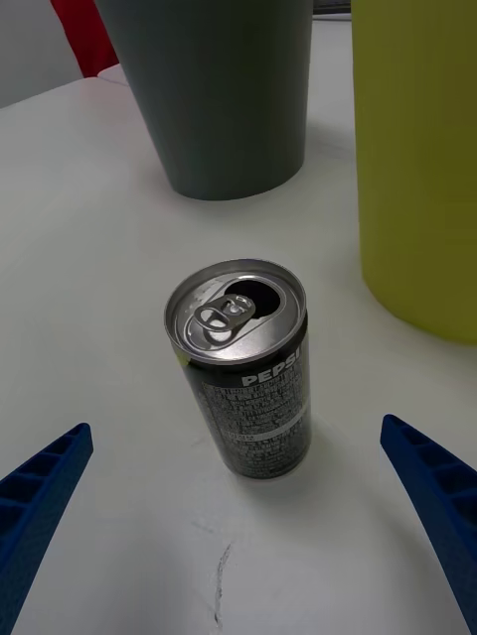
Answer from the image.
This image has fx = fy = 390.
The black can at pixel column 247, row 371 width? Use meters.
about 0.048 meters
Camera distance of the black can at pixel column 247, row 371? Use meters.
about 0.128 meters
